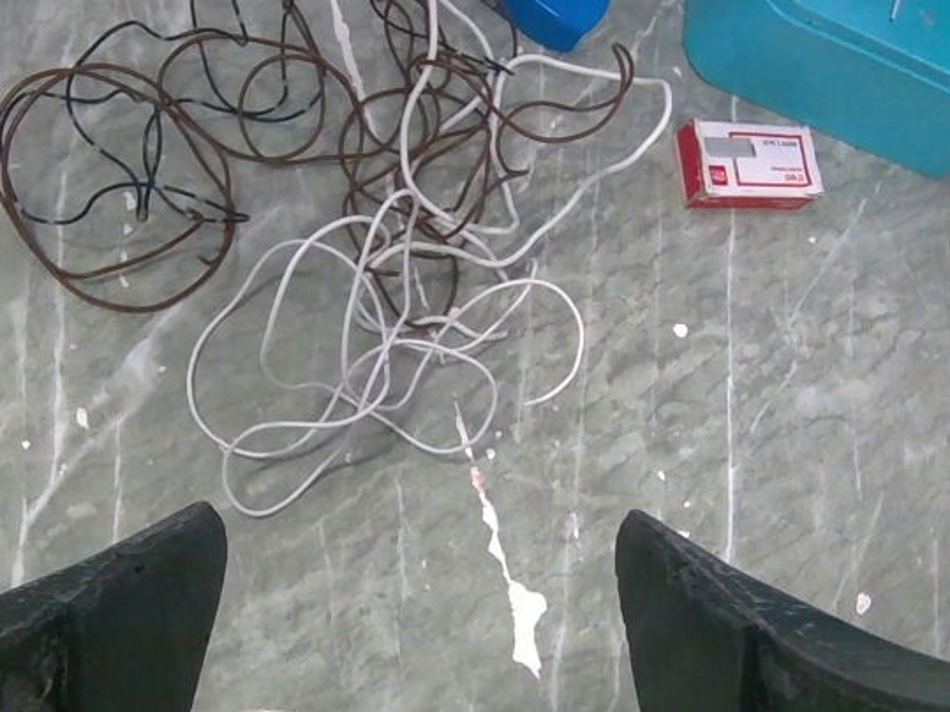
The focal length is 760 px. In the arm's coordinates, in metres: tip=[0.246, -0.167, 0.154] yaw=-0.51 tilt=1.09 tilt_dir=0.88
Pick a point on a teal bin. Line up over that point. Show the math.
Teal bin: pixel (920, 78)
Going straight down, the gripper lands at: (304, 537)
Offset right in the picture ≈ 0.264 m
Offset up in the picture ≈ 0.213 m
Picture right, in the arm's axes = (cos(yaw), sin(yaw)) = (cos(-0.51), sin(-0.51)) = (0.873, -0.488)
Picture up, in the arm's axes = (-sin(yaw), cos(yaw)) = (0.488, 0.873)
Move = offset right · picture right + offset up · picture up = 0.264 · (0.873, -0.488) + 0.213 · (0.488, 0.873) = (0.334, 0.057) m
Goal = tip + move = (0.246, -0.167) + (0.334, 0.057) = (0.580, -0.110) m
Distance to move = √(0.334² + 0.057²) = 0.339 m
Lined up to begin with (within 0.02 m)? 0.339 ≥ 0.02, so no
